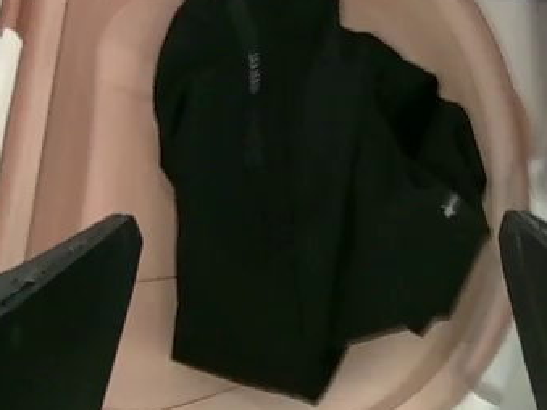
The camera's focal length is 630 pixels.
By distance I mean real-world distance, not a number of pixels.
The straight-line distance between the point at (499, 370) and the point at (28, 280) is four hundred twenty-nine millimetres.
The point at (215, 257) lies at roughly four hundred thirty-seven millimetres from the camera.
The distance from the camera to the point at (452, 60) comes out to four hundred eighty-two millimetres.
The z-distance from the camera to the point at (28, 280) is one hundred six millimetres.
From where the picture was taken, the point at (473, 325) is about three hundred eighty-nine millimetres away.
Seen from the camera, the point at (499, 370) lies at a depth of four hundred sixty-five millimetres.
A straight line from the point at (452, 60) to the point at (538, 34) would be one hundred forty-three millimetres long.
